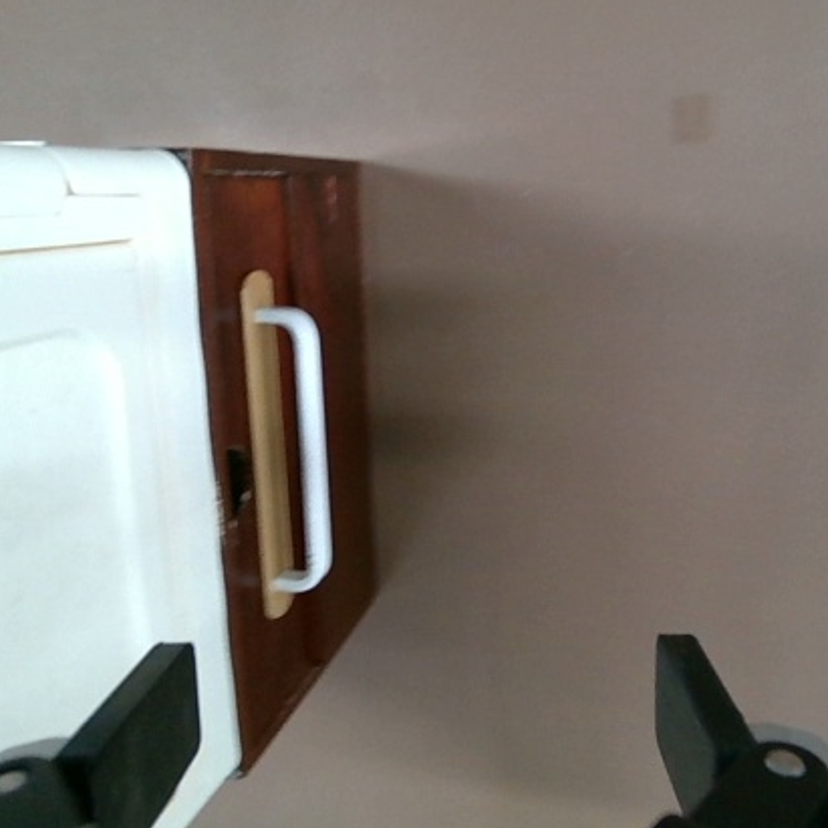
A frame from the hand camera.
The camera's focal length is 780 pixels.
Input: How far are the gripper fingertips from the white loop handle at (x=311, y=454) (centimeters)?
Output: 29.0 cm
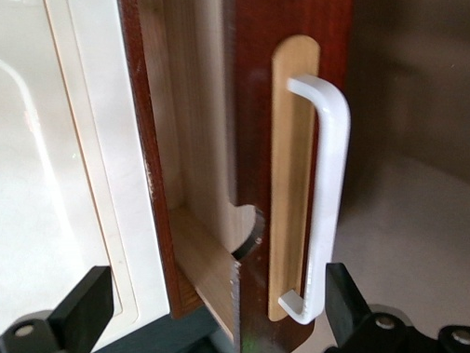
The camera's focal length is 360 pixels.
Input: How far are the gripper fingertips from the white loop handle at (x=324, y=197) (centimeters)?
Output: 6.8 cm
